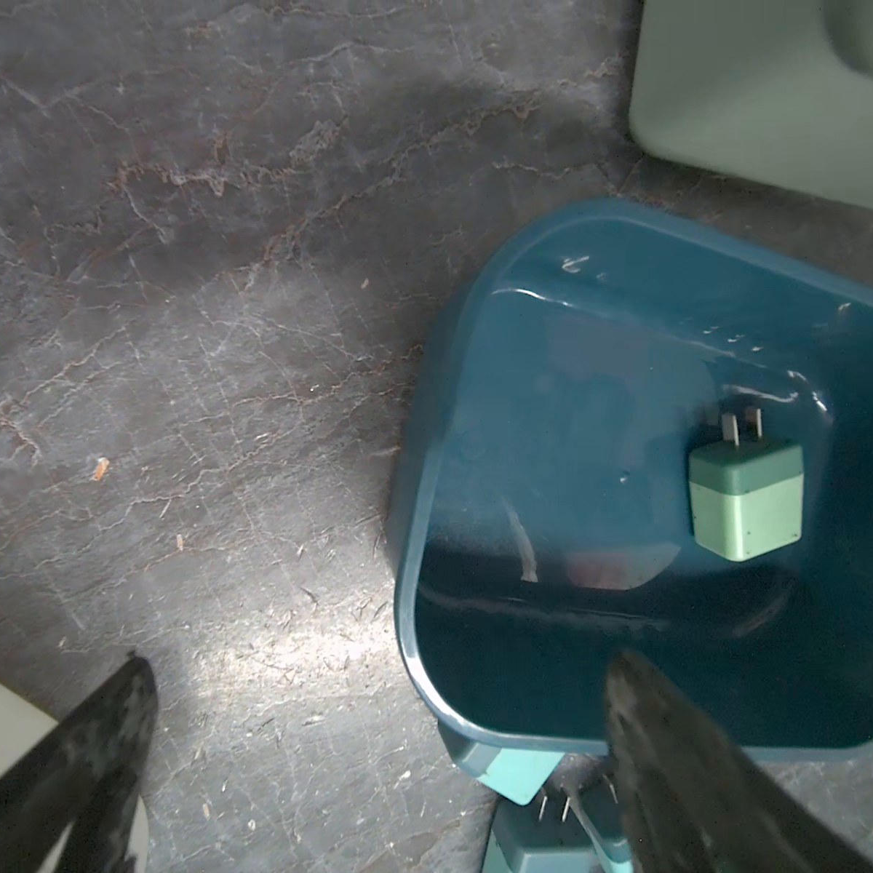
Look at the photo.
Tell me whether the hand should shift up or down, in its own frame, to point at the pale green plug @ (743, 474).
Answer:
down
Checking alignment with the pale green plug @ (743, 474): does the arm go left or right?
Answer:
right
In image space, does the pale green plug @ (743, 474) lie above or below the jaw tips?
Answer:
above
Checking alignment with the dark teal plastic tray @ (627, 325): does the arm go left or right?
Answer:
right
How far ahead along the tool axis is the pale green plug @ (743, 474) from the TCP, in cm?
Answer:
approximately 12.0 centimeters
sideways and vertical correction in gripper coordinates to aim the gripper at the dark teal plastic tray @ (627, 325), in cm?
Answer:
right by 11.3 centimeters and up by 2.7 centimeters
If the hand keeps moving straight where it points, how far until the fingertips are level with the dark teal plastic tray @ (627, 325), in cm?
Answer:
approximately 15.1 centimeters
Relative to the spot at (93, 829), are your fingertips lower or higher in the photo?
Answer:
higher
